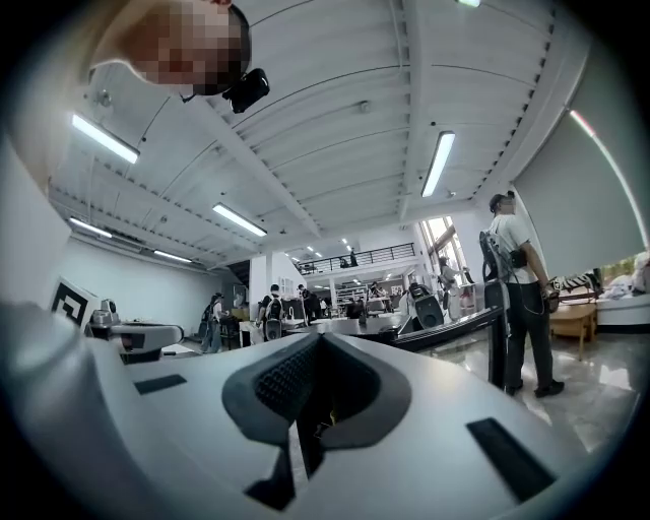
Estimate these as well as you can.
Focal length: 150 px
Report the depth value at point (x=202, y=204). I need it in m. 2.276 metres
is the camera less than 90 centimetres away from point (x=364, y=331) Yes
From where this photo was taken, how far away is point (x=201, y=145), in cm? 128.8 centimetres
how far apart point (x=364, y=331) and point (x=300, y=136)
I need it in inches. 77.0 inches
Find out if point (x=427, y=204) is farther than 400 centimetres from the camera No
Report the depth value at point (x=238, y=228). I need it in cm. 325.0 centimetres
